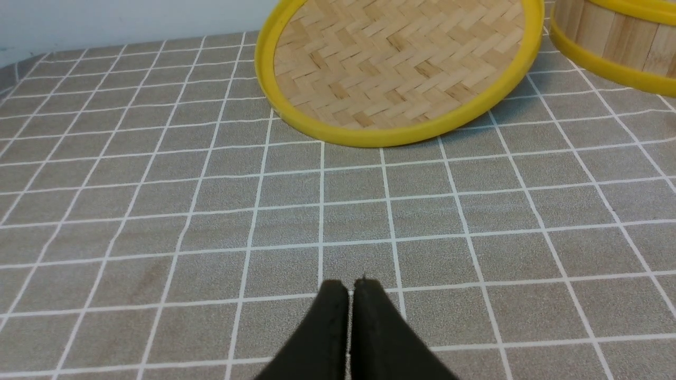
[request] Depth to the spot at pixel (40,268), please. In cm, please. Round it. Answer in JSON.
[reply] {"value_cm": 32}
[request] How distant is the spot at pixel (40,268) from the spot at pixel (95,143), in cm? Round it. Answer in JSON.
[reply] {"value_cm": 14}
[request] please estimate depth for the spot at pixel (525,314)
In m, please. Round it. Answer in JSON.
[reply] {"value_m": 0.26}
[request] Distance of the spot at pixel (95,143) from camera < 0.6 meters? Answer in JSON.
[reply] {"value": true}
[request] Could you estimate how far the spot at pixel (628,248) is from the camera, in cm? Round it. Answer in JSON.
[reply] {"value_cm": 29}
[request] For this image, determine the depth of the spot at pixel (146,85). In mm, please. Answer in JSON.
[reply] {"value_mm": 494}
